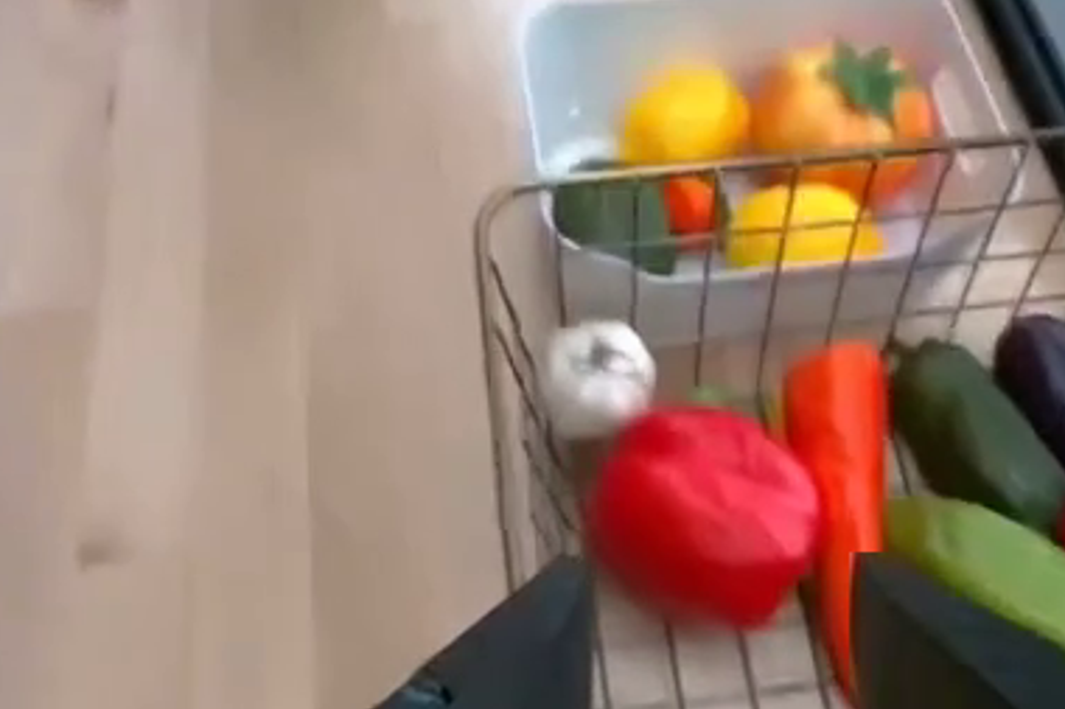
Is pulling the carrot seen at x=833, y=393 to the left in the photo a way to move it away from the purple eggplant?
yes
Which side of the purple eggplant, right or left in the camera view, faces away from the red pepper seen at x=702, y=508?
right
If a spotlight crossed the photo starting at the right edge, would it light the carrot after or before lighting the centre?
before
